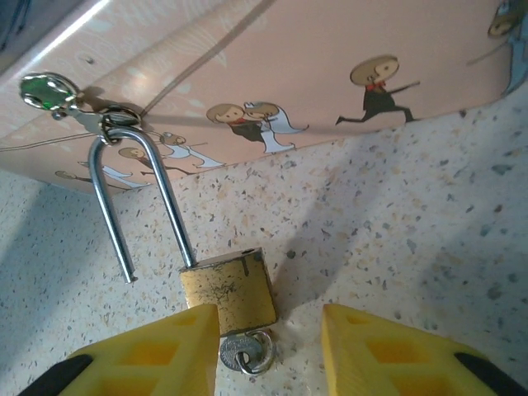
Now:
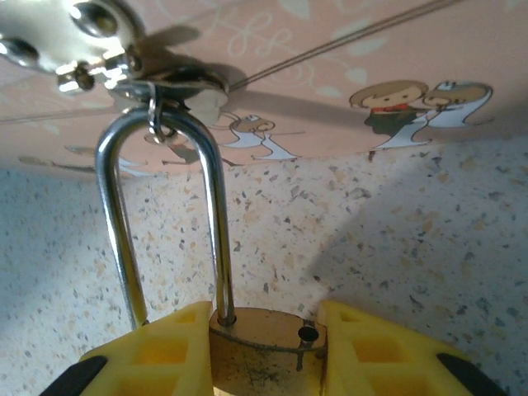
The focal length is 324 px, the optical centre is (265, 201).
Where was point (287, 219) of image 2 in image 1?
[244, 192]
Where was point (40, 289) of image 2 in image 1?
[81, 277]
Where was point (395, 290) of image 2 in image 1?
[312, 227]
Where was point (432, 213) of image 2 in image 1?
[335, 168]
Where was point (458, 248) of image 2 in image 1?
[351, 189]
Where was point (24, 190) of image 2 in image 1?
[75, 207]
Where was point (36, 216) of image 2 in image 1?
[82, 225]
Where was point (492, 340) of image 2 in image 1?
[374, 249]
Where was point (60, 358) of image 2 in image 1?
[91, 326]
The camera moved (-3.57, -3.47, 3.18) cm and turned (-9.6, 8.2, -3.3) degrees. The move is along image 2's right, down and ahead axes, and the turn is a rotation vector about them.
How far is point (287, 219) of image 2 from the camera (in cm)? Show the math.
Same point in image 1: (244, 192)
Lens distortion: small
With the camera's turn undone = (244, 192) rotated by (9.6, -8.2, 3.3) degrees = (198, 133)
Shift in x = 198 - 287 = -89 px
Pixels from centre = 198 - 265 = -67 px
Depth = (focal length · move right - pixels from centre · move ahead) / shift = (324 · (-3.57) - (-67) · 3.18) / (-89) = (-1156.68 - (-213.06)) / (-89) = -943.62 / (-89) = 10.6 cm
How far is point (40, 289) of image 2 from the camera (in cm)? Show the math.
Same point in image 1: (81, 277)
Lens distortion: small
With the camera's turn undone = (81, 277) rotated by (9.6, -8.2, 3.3) degrees = (16, 213)
Shift in y = 213 - 289 = -76 px
Pixels from centre = 213 - 201 = 12 px
Depth = (focal length · move down - pixels from centre · move ahead) / shift = (324 · (-3.47) - 12 · 3.18) / (-76) = (-1124.28 - 38.16) / (-76) = -1162.44 / (-76) = 15.3 cm
